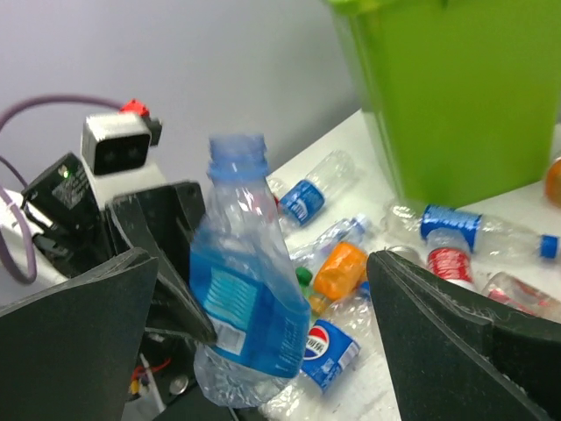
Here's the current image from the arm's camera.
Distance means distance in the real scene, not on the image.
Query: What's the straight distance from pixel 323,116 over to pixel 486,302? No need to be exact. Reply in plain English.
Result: Somewhere around 92 cm.
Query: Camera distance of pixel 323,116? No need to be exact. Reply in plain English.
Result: Roughly 98 cm from the viewpoint.
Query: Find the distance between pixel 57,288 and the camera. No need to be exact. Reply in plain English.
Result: Approximately 10 cm.
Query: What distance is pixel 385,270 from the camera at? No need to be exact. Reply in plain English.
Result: It's roughly 13 cm from the lens.
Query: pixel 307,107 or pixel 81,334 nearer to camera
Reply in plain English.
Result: Pretty sure it's pixel 81,334.
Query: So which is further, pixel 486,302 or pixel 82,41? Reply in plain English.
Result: Looks like pixel 82,41.
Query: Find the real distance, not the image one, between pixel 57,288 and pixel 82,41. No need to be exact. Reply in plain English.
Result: 68 cm
